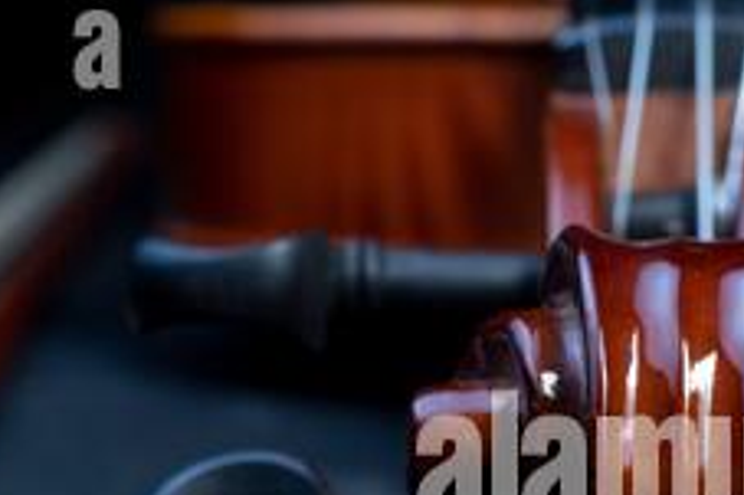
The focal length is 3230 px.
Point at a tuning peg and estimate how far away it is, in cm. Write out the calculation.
Pixel: (319, 286)
Opposite edges: (132, 290), (539, 280)
Size in the image = √((539 − 132)² + (290 − 280)²) = 407 px
Real size ≈ 4.2 cm
Depth = focal length × real size ÷ size in the image = 3230 × 4.2 ÷ 407 = 33.3 cm
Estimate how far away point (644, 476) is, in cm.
28.0
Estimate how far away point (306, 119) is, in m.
0.485
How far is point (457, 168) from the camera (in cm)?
47.7
